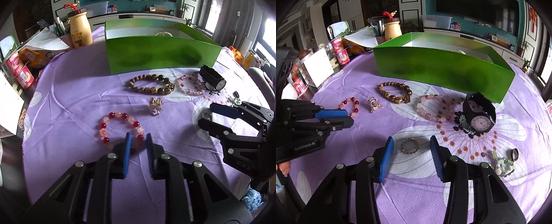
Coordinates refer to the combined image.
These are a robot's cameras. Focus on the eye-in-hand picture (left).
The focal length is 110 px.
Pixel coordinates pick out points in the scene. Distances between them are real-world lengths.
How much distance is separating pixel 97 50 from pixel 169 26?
0.265 meters

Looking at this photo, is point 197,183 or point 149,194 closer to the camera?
point 197,183

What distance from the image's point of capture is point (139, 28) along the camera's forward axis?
0.277 meters

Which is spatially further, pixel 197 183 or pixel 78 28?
pixel 78 28

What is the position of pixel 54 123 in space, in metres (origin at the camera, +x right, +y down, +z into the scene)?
(-0.134, 0.023, 0.130)

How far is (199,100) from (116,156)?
6.48 inches

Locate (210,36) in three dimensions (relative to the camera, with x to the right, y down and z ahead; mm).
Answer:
(1777, -1762, 1663)

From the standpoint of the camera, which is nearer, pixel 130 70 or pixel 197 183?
pixel 197 183

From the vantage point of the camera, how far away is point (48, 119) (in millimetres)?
132

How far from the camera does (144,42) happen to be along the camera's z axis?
0.482 feet

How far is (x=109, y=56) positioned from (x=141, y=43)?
2.21 inches

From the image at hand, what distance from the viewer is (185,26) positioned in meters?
0.264

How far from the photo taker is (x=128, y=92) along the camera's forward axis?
0.166m

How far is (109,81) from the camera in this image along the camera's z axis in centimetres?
17.8

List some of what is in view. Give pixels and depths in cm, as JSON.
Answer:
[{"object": "yellow jar", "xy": [80, 31], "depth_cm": 22.3}, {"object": "cream watch", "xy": [163, 33], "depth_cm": 25.1}]

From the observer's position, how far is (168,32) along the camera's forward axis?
0.999ft

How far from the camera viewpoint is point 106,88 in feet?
0.556

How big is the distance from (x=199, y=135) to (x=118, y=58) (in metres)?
0.176
